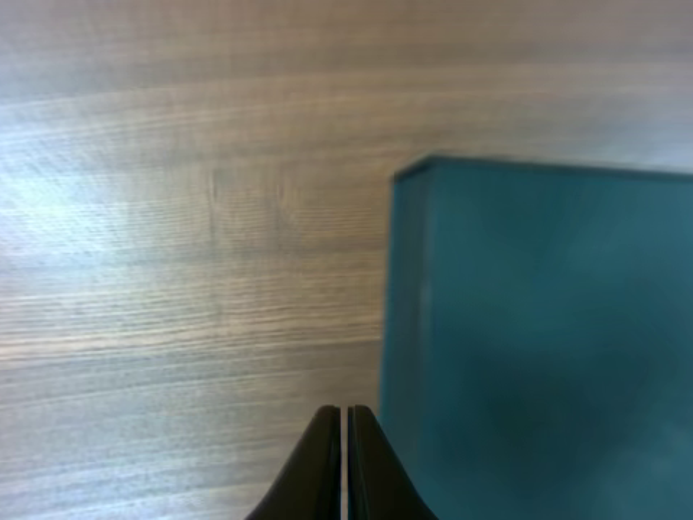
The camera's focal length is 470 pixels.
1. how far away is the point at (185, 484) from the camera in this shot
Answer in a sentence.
The range from the camera to the point at (185, 484) is 26.7 cm.
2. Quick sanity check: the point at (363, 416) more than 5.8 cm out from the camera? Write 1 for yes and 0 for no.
1
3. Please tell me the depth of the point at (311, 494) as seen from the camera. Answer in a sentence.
From the lens, the point at (311, 494) is about 6.0 cm away.
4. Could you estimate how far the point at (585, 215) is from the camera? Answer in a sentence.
The camera's distance to the point at (585, 215) comes out to 19.0 cm.
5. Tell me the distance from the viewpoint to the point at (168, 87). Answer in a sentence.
Measured from the camera, the point at (168, 87) is 24.9 cm away.
